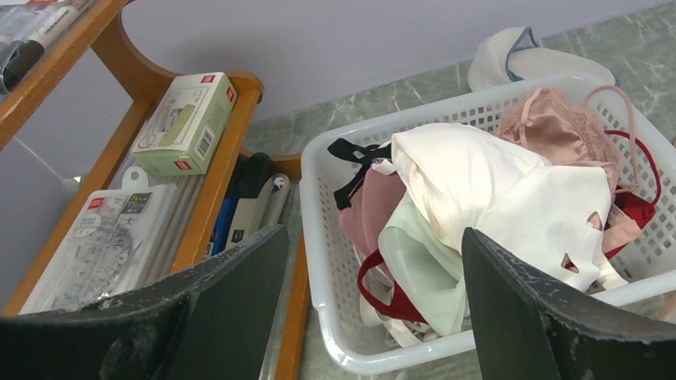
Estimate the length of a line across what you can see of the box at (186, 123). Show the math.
Physical size ~ 6.5 cm
Edges: (155, 110), (219, 138)
Apparent size = sqrt((219 - 155)**2 + (138 - 110)**2) = 70 px
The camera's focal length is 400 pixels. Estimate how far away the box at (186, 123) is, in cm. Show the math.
Distance = focal length * physical size / apparent size = 400 * 6.5 / 70 = 37.1 cm
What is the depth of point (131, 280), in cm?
30.5
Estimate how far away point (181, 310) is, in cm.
7.4
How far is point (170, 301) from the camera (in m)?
0.08
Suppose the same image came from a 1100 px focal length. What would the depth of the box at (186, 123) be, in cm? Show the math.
Distance = focal length * physical size / apparent size = 1100 * 6.5 / 70 = 102.1 cm
